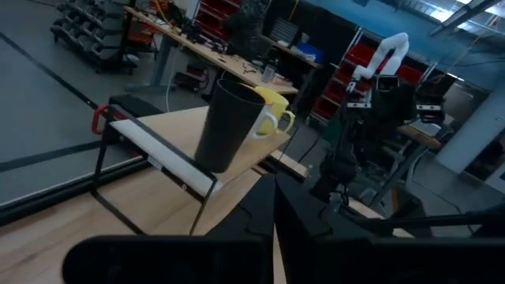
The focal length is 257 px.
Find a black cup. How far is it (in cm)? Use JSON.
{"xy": [228, 125], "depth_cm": 36.0}
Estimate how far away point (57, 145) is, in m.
1.611
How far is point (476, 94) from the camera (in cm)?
393.3
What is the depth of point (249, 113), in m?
0.354
